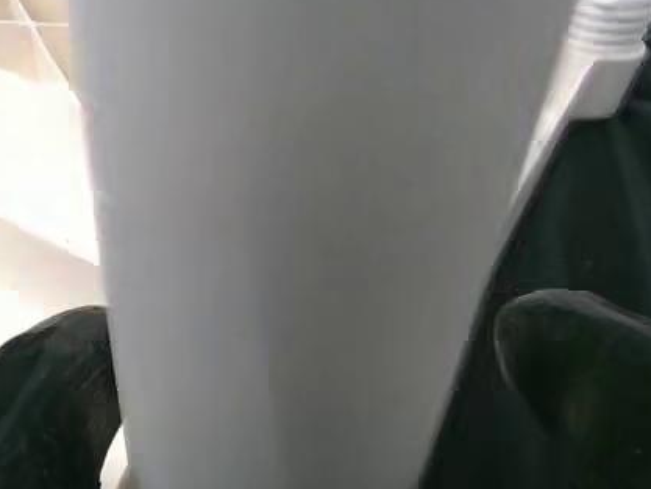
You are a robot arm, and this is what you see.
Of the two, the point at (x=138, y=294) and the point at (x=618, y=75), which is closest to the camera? The point at (x=138, y=294).
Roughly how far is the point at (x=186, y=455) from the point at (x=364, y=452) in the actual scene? Approx. 18 mm.
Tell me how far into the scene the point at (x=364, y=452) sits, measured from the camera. Approx. 65 mm.
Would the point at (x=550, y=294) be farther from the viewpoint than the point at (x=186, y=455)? Yes.
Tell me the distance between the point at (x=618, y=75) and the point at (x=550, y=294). Approx. 272 mm.
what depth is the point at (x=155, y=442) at Approx. 65 mm.
